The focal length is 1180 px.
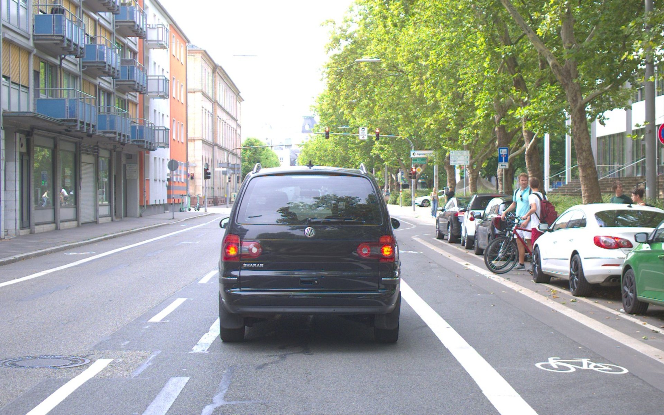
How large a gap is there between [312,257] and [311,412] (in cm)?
257

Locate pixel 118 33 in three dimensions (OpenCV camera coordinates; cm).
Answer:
(-969, -776, 5437)

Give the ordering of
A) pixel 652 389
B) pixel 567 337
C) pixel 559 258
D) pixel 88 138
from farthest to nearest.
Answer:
pixel 88 138 → pixel 559 258 → pixel 567 337 → pixel 652 389

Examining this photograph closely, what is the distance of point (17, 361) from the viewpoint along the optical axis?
33.8 feet

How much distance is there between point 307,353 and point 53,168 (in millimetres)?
33981

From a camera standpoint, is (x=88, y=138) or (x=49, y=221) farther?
(x=88, y=138)

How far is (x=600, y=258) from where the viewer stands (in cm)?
1733

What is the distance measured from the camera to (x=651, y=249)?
593 inches

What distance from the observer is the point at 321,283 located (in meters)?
10.5

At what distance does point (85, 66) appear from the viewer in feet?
154

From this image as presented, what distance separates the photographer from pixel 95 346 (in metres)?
11.3

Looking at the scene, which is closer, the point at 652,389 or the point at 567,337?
the point at 652,389

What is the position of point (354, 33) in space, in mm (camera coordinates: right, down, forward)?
(1501, -10064, 70472)

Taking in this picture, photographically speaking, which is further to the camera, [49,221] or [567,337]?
[49,221]

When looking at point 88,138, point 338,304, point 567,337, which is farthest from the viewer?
point 88,138

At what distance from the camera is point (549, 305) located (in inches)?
648

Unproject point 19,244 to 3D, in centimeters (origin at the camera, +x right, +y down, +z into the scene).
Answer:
(-838, 110, 3205)

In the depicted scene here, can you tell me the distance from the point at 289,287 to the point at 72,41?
31034mm

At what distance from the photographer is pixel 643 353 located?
37.7ft

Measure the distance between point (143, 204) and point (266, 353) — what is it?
175ft

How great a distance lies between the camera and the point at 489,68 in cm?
4898

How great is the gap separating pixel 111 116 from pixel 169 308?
3362 centimetres

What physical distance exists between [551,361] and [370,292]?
178cm
